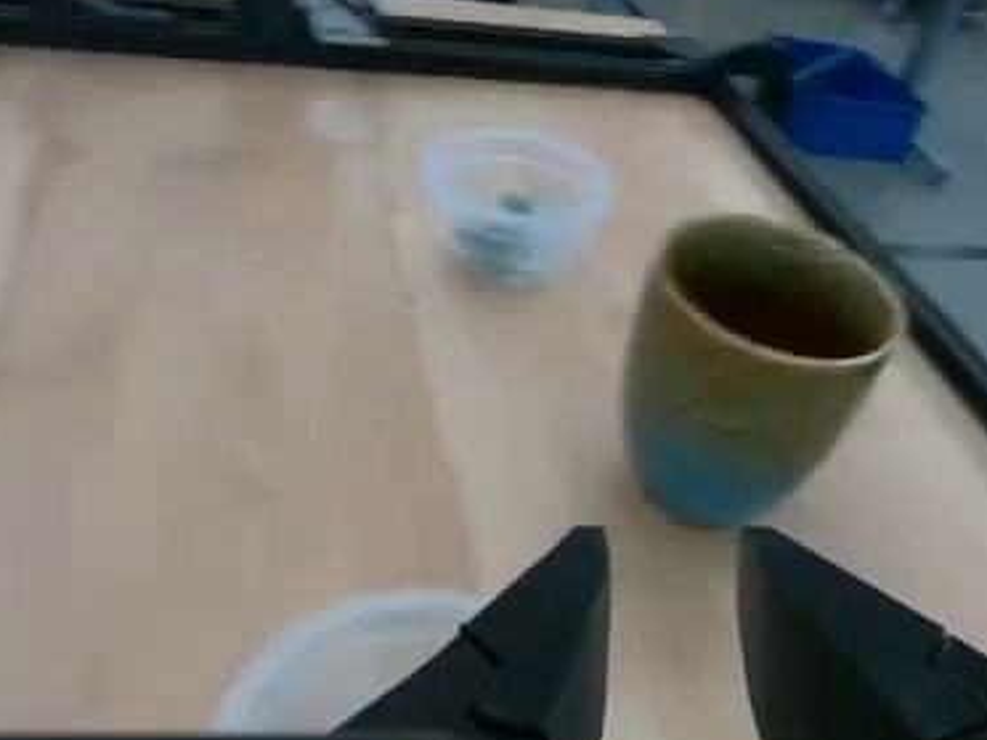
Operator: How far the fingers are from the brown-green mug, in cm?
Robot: 29.4 cm.
